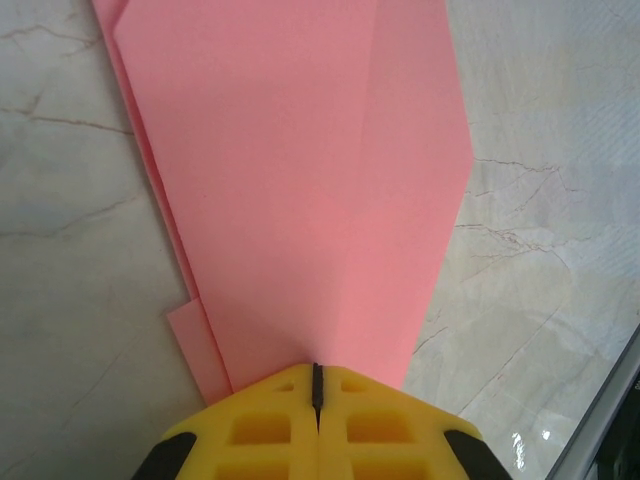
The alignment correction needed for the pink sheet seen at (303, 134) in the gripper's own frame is 0 cm to the left and 6 cm up.
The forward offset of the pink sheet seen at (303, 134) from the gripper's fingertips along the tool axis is 2 cm.
